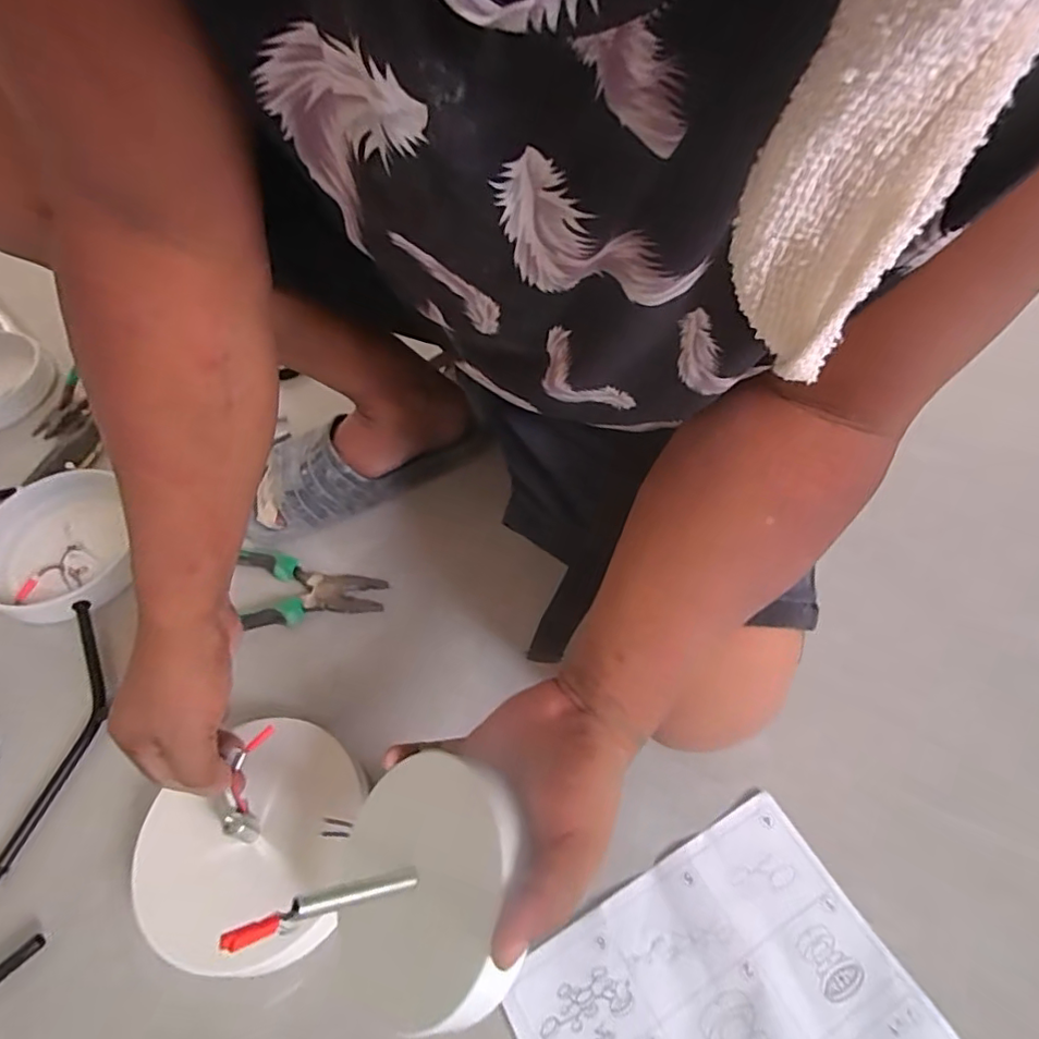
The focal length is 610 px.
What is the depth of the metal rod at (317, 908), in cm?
26.1
